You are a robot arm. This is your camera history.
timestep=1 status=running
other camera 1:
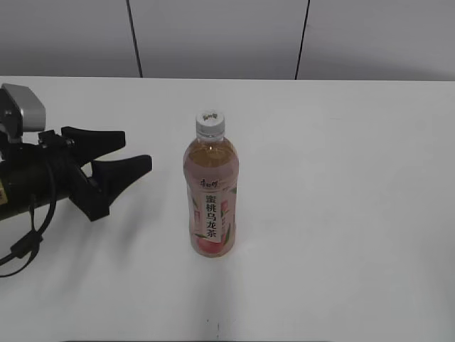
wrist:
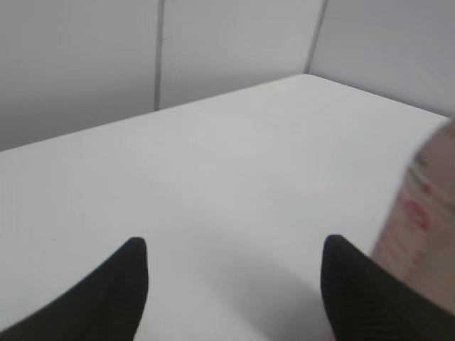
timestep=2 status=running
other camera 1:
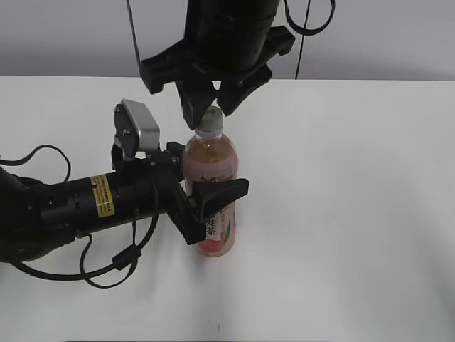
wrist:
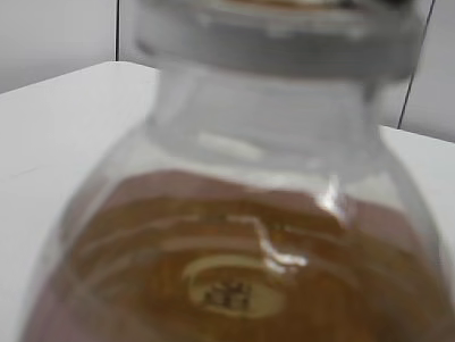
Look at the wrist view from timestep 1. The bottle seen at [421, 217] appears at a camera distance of 16 cm.
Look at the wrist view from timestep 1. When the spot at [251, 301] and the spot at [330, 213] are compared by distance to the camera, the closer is the spot at [251, 301].
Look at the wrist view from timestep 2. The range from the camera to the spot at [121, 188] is 43 cm.
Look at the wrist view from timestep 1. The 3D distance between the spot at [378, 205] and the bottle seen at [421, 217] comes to 25 cm.
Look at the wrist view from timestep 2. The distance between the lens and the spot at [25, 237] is 36 cm.
